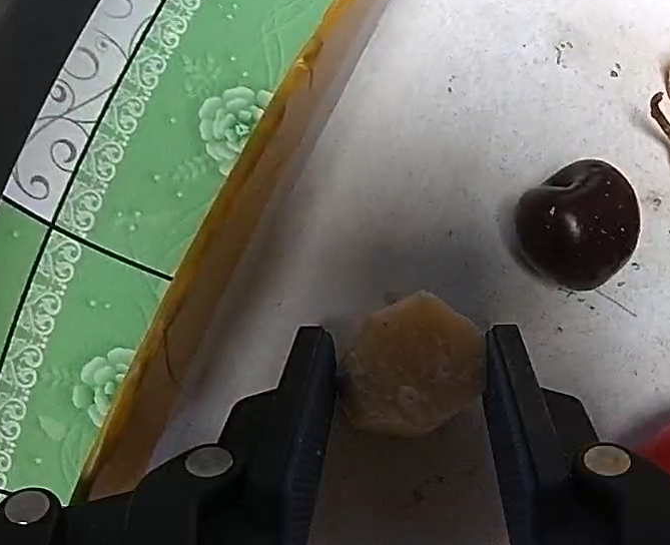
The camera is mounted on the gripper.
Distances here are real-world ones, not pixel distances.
point [172, 345] ↔ point [177, 259] distance: 35 mm
point [538, 542] distance from lens: 72 mm
d(point [271, 479], point [538, 542]): 37 mm
